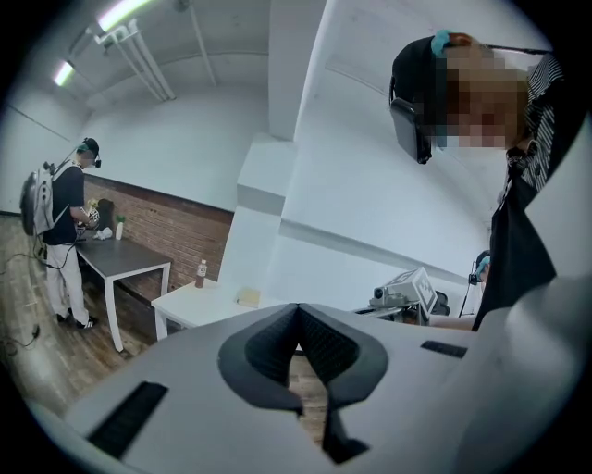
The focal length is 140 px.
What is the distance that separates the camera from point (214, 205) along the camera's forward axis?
1189 mm

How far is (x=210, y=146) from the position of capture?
119.7 cm

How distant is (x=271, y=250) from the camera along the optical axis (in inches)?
46.30

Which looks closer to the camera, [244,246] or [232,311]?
[232,311]

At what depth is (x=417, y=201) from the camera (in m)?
1.524

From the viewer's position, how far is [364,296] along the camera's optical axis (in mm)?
1408

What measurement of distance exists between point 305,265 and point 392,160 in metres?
1.721

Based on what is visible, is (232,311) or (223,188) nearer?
(232,311)

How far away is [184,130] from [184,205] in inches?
36.84

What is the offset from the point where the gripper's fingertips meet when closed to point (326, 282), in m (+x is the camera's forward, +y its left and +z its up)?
(1.242, -0.293, -0.400)

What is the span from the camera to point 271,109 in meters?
0.812

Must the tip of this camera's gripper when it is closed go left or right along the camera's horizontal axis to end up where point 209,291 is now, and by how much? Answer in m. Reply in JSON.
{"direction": "left", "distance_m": 0.667}

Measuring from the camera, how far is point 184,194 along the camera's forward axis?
1.156 metres

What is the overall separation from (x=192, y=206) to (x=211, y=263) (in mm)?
628

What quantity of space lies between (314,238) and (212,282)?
3.350 feet

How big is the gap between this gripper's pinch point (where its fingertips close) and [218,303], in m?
0.950

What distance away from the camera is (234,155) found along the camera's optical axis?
1.218m

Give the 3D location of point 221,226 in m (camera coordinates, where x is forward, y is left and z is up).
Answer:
(1.304, 0.756, 0.115)

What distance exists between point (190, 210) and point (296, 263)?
4.073 ft

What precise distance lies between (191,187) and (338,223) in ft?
4.959

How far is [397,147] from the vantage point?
58.78 inches

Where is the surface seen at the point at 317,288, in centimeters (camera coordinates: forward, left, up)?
(133.6, -20.6, -50.3)

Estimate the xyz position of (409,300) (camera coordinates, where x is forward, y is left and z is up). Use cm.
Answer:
(18.3, -18.5, -10.3)

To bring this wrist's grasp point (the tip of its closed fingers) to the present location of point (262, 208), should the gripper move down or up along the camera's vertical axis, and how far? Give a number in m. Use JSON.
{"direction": "up", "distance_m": 0.301}
